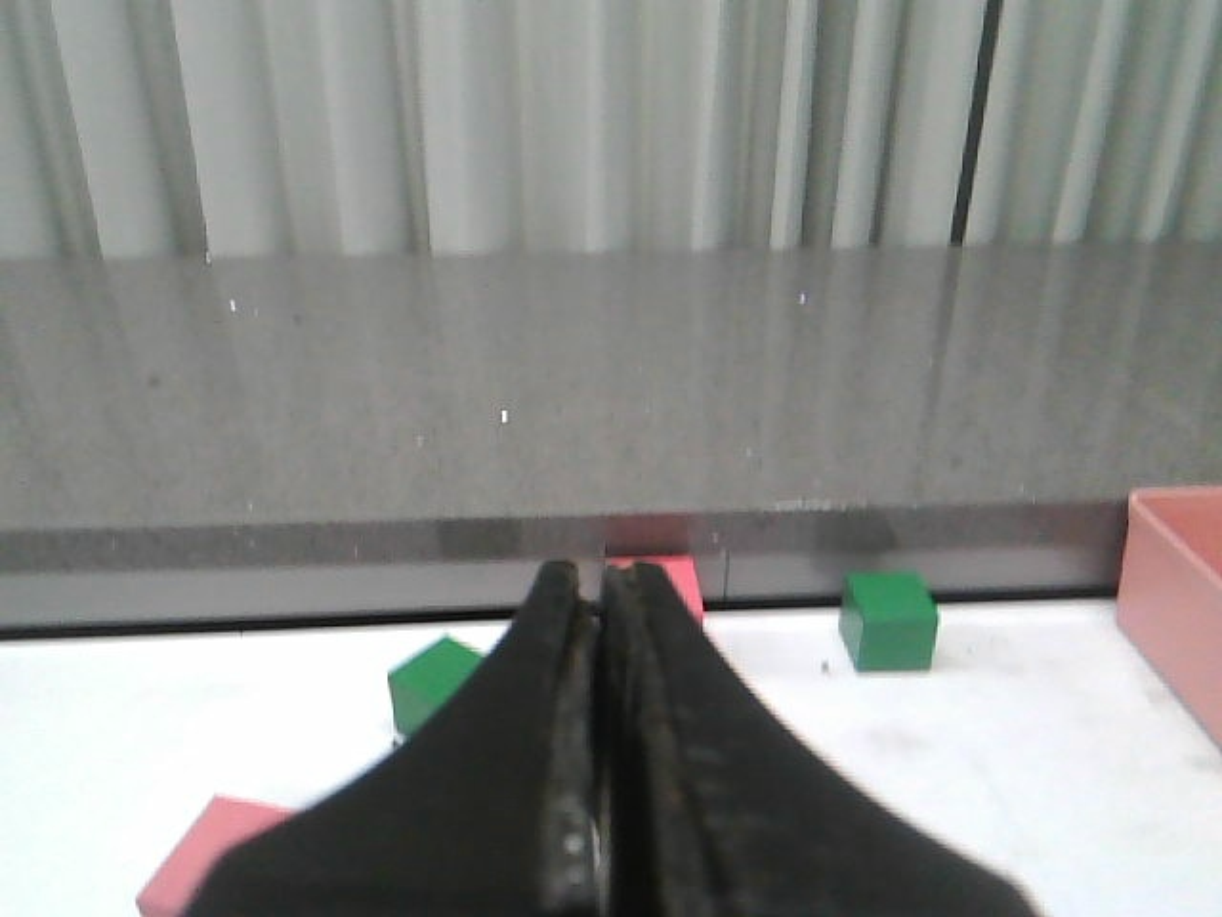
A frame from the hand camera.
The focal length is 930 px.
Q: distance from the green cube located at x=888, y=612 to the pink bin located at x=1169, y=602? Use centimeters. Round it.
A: I get 17 cm.
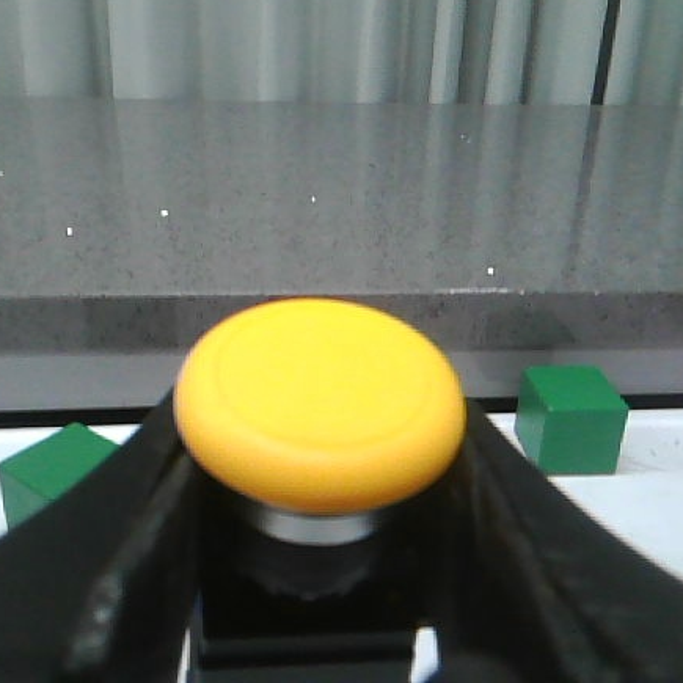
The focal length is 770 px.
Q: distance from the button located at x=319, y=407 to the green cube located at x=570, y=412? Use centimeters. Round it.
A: I get 38 cm.
